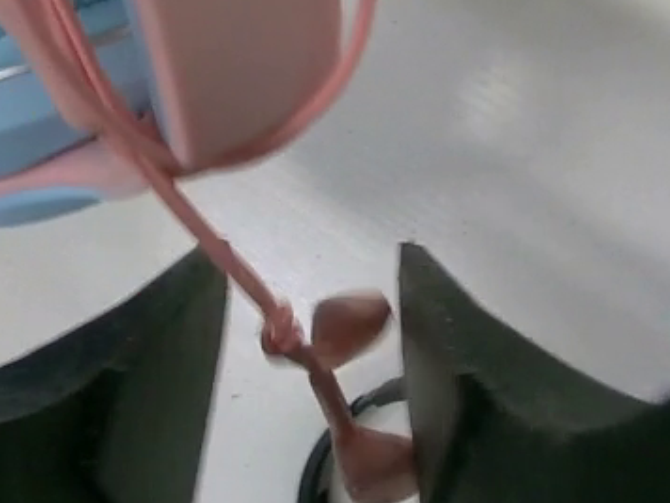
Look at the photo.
- Taking depth into account, what's the distance between pixel (168,292) and pixel (142,488)?
- 3.3 cm.
- Taking depth into account, what's the distance between pixel (15,402) and pixel (81,157)?
- 6.7 cm.
- Taking depth into account, what's the distance between pixel (78,481) and pixel (561,153)?
- 26.1 cm.
- How much more depth does pixel (81,157) have than pixel (78,481)?
- 6.1 cm.
- How far is pixel (561,153) from where the picture was taken?
- 29.5 cm.
